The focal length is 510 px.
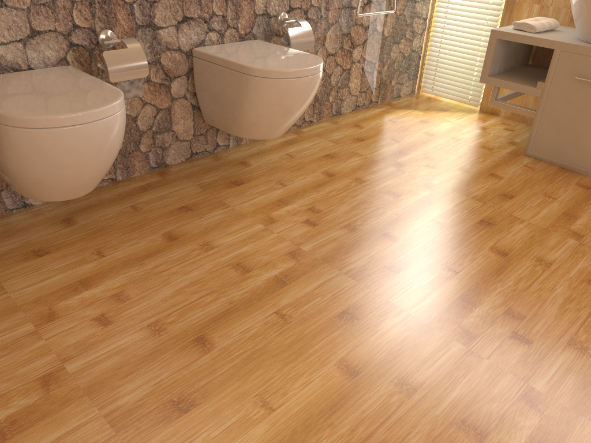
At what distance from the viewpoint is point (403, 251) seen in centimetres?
181

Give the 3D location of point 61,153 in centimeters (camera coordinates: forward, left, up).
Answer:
(143, 65, 19)

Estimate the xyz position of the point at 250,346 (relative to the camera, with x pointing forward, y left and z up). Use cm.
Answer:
(137, 12, -34)

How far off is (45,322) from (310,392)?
0.76 metres

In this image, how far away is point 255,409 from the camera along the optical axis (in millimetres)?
1195

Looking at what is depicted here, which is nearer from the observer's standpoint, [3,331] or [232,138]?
[3,331]

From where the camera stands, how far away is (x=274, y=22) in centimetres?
239

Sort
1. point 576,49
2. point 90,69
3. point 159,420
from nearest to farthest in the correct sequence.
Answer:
point 159,420
point 90,69
point 576,49

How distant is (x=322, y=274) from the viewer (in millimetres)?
1667

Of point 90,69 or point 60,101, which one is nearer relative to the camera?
point 60,101

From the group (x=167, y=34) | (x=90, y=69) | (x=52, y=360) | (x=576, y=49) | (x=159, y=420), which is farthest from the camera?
(x=576, y=49)

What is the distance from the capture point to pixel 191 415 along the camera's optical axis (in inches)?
46.2

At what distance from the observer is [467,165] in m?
2.50

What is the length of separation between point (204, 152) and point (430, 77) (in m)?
1.82

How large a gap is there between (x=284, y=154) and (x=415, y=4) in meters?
1.39

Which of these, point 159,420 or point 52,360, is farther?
point 52,360

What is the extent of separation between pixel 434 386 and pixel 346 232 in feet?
2.43

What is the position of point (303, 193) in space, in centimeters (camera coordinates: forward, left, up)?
(216, -3, 12)

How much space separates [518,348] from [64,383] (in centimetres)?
119

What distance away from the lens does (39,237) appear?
5.81ft

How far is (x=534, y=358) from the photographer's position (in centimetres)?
138

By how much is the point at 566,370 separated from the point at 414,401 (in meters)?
0.44

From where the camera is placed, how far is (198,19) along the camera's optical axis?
211 cm
